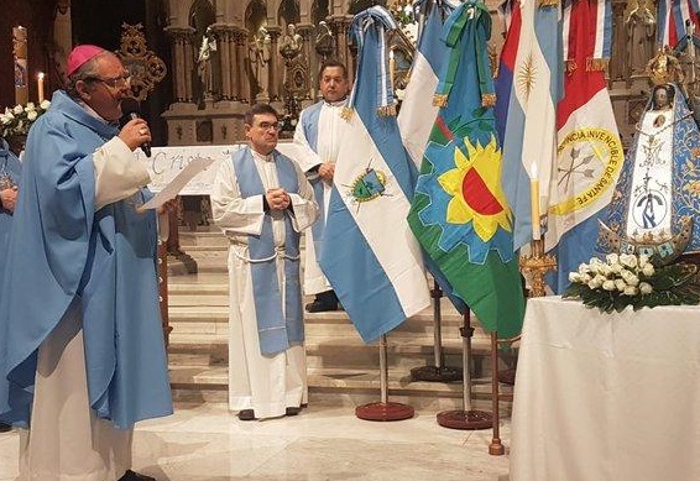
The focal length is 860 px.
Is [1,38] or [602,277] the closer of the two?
[602,277]

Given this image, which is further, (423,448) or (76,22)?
(76,22)

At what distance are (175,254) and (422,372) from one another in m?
3.40

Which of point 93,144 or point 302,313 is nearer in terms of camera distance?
point 93,144

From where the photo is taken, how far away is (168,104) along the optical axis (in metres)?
12.4

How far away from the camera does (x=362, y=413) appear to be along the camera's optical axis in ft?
16.3

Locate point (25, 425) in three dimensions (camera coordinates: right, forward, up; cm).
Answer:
(-137, 367, -78)

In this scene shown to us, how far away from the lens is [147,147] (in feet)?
12.4

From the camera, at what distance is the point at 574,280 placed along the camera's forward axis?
295 centimetres

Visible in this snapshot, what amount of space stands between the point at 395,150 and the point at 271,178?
0.90m

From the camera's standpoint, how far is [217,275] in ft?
25.5

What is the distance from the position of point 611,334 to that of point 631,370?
134mm

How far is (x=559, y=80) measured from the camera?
3.96m

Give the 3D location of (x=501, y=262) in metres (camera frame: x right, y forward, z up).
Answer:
(0.76, 4.29, -0.11)

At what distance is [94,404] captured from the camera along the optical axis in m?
3.44

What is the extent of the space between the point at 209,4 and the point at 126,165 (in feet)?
25.4

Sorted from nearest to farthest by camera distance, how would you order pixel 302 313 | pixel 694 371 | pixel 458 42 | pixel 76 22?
1. pixel 694 371
2. pixel 458 42
3. pixel 302 313
4. pixel 76 22

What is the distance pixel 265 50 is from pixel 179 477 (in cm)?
715

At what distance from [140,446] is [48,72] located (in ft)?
21.6

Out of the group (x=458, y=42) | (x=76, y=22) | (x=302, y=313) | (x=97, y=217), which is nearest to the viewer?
(x=97, y=217)

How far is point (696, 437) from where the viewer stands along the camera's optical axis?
2.59 metres

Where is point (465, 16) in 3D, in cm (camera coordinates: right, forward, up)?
(59, 434, 114)

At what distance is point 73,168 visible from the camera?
345 centimetres
